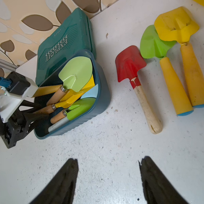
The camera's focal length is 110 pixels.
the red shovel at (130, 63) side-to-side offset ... 5.1cm right
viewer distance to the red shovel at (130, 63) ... 25.3cm
